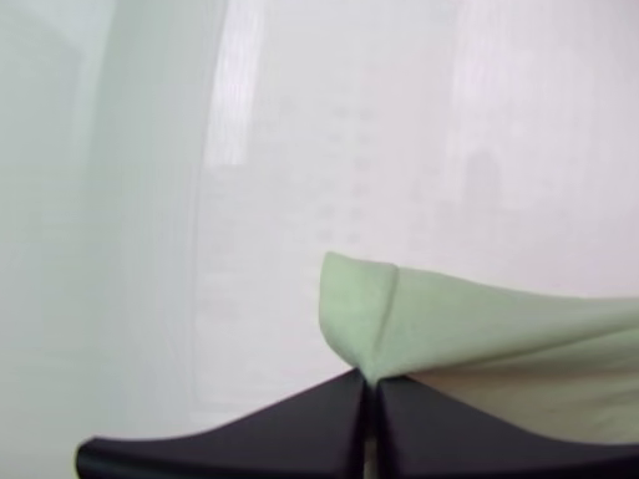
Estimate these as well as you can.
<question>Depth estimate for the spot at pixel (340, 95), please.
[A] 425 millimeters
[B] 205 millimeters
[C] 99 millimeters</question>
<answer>A</answer>
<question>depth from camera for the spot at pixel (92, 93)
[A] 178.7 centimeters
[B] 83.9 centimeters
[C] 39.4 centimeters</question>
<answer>C</answer>
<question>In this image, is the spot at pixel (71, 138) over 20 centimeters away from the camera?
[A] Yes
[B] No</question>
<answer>A</answer>
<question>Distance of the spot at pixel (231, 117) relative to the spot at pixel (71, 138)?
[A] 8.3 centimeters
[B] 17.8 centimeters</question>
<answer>B</answer>
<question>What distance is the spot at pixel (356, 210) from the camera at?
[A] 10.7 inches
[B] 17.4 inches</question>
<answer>B</answer>
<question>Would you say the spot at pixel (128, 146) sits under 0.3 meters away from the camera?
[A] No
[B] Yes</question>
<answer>A</answer>
